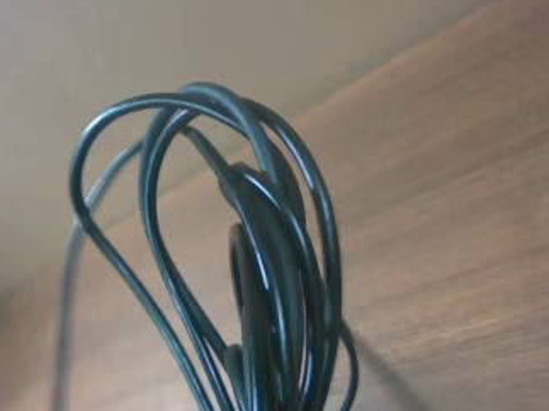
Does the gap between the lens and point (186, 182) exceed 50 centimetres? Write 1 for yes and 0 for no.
1
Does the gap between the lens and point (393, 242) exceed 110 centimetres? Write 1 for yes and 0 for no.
0
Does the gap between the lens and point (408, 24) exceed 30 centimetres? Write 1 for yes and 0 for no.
1
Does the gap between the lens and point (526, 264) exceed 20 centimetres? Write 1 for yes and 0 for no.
1
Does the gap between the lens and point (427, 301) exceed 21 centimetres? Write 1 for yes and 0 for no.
1
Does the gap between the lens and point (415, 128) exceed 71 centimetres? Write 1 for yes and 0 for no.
0
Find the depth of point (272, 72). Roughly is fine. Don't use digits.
Sixty-nine centimetres
